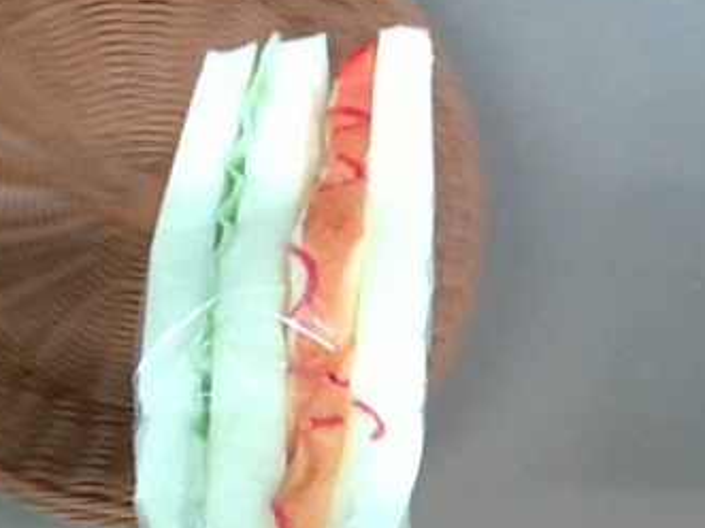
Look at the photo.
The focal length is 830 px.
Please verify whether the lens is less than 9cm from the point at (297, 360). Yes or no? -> No
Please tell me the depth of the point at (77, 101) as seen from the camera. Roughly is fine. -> 39cm
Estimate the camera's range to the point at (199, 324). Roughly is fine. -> 13cm
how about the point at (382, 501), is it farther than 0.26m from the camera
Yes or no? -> No
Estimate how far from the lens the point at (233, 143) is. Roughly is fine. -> 15cm
